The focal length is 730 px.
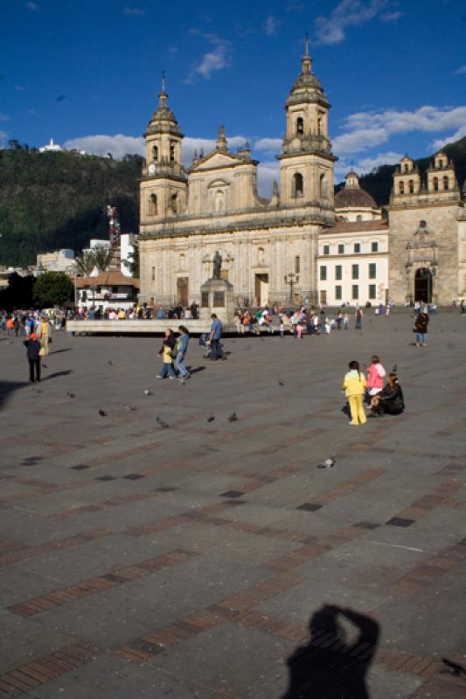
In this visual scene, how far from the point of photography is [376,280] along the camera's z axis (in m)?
65.6

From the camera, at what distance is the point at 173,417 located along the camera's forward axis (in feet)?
44.6

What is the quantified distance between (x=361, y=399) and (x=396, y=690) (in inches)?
331

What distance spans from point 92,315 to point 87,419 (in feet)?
127

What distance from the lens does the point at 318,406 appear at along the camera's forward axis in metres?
14.4

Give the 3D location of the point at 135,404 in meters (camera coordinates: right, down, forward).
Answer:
(-2.01, 1.13, 15.17)

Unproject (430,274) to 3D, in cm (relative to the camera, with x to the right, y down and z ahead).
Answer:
(1683, -637, 6238)

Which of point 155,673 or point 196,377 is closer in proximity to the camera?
point 155,673

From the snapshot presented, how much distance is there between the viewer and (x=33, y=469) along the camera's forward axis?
9891 mm

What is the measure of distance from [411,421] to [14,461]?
21.5 ft

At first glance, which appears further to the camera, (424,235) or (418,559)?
(424,235)

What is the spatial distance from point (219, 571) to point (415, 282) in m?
60.3

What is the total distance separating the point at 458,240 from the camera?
201 feet

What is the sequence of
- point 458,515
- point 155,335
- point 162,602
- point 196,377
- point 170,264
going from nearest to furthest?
point 162,602 → point 458,515 → point 196,377 → point 155,335 → point 170,264

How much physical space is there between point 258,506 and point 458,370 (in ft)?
42.3

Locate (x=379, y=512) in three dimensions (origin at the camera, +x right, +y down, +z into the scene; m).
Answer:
(1.54, 1.71, 7.66)

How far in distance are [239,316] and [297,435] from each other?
2853 cm

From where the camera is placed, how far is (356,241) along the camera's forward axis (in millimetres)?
66062

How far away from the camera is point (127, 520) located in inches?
297

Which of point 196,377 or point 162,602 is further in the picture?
point 196,377

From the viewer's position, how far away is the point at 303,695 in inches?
166

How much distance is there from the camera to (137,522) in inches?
293

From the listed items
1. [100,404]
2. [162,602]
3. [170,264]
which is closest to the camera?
[162,602]
